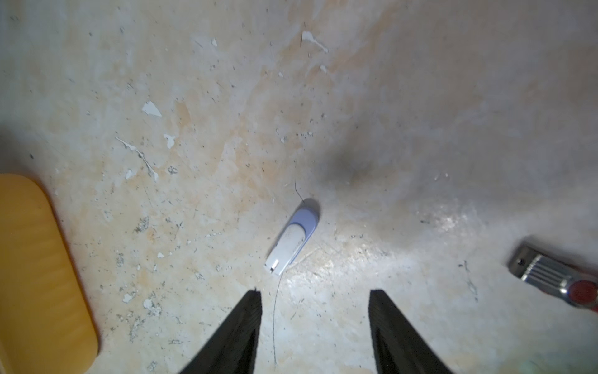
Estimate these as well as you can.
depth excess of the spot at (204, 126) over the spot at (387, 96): 3.7 centimetres
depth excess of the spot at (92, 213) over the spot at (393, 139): 8.5 centimetres
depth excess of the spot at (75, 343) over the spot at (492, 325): 8.4 centimetres
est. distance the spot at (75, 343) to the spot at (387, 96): 36.5 centimetres
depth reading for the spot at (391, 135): 13.2 centimetres
